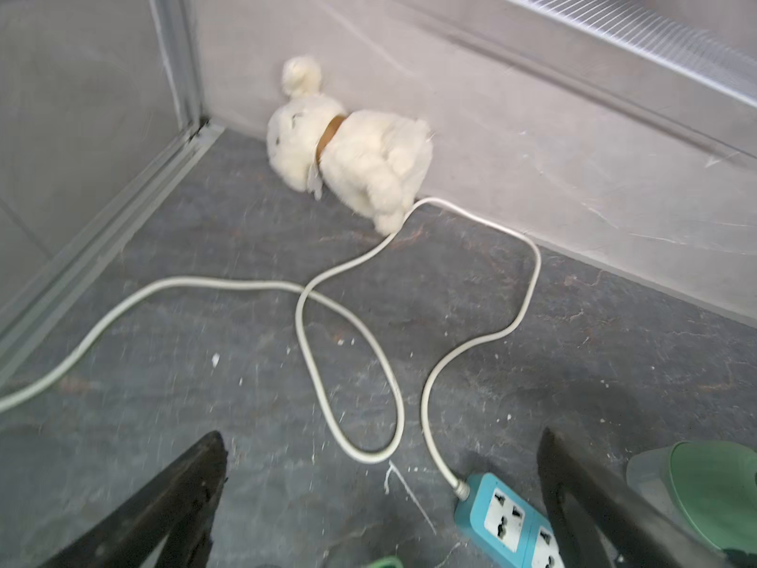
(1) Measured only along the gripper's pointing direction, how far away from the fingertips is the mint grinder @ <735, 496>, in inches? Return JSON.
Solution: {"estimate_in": 4.1}
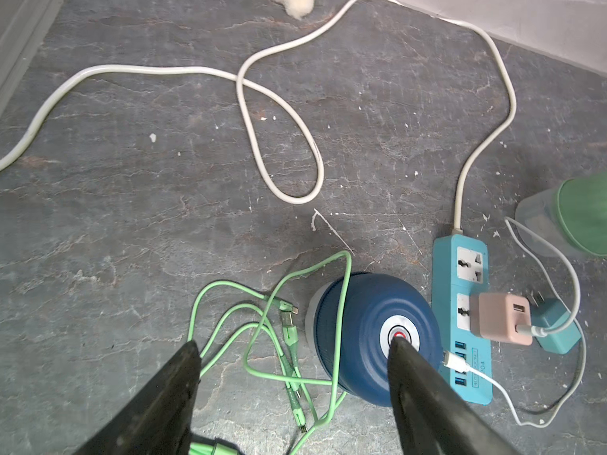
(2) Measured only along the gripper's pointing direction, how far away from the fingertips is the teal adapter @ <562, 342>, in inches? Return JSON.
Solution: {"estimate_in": 5.6}
